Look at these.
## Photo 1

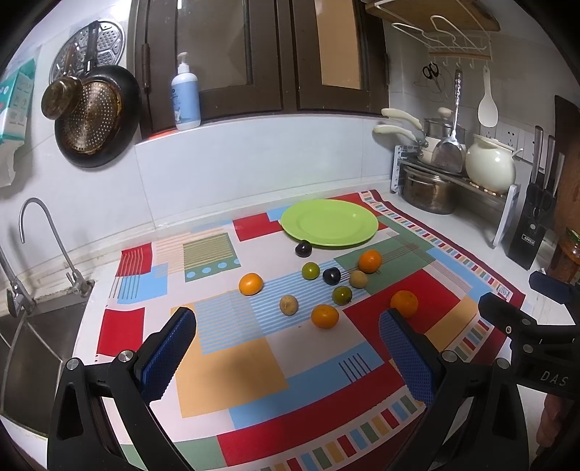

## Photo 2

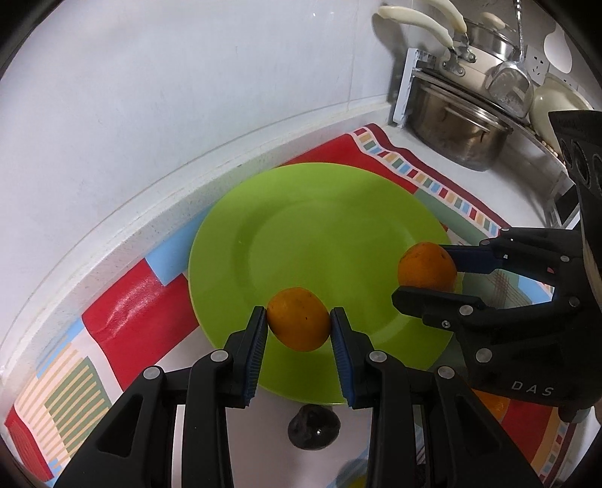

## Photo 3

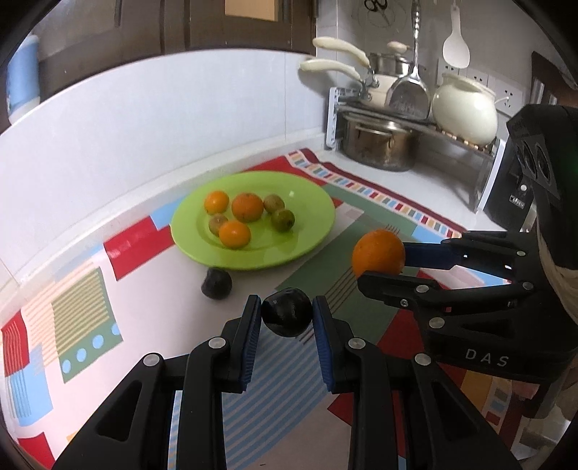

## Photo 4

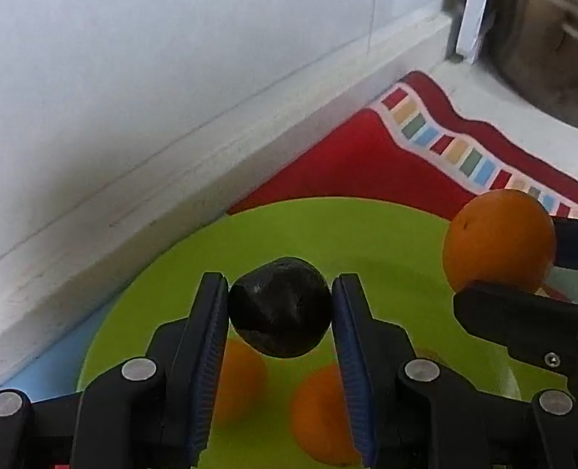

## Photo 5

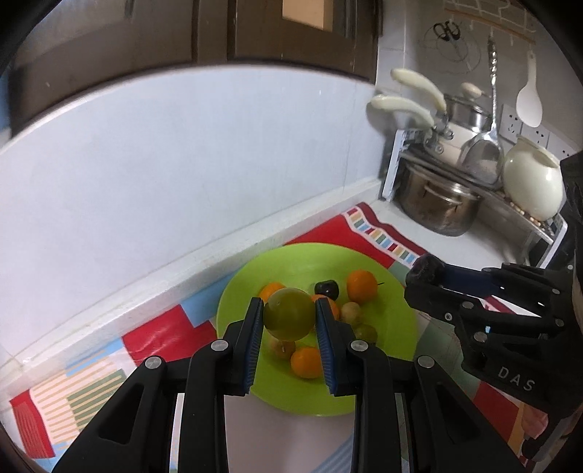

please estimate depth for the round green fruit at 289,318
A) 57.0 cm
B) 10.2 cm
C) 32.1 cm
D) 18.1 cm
B) 10.2 cm
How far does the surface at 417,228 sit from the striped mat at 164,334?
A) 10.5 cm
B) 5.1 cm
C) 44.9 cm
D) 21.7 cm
C) 44.9 cm
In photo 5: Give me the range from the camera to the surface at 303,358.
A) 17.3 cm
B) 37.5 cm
A) 17.3 cm
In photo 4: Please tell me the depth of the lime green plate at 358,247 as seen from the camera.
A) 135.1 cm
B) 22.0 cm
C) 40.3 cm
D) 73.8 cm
B) 22.0 cm
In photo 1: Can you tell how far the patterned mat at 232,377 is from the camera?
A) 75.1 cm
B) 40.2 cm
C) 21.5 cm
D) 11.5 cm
C) 21.5 cm
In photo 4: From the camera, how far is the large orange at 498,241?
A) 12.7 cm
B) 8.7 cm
A) 12.7 cm
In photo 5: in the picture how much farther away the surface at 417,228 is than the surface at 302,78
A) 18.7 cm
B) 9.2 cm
A) 18.7 cm
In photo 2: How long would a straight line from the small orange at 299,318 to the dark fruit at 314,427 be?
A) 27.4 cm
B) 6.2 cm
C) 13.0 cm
B) 6.2 cm
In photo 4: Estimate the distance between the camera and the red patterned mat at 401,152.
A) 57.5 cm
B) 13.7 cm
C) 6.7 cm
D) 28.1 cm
D) 28.1 cm
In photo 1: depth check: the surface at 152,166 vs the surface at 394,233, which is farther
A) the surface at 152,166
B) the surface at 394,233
B) the surface at 394,233
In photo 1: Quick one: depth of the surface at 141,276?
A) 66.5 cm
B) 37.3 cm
B) 37.3 cm
